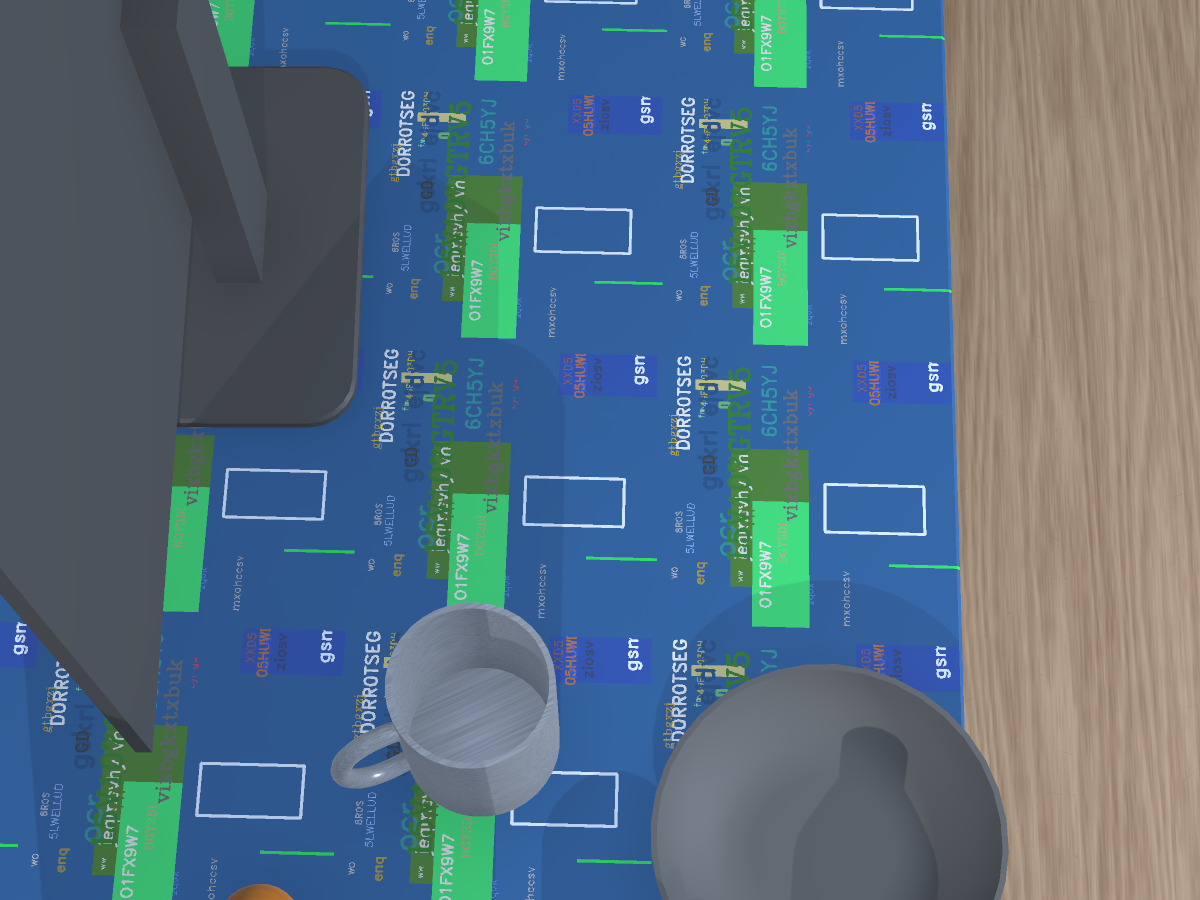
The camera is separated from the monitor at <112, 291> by 1.00 m.
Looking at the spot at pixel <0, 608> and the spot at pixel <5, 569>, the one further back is the spot at pixel <0, 608>.
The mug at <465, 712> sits 1.18 m from the camera.
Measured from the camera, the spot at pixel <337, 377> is 1.24 m away.
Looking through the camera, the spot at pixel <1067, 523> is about 1.97 m away.
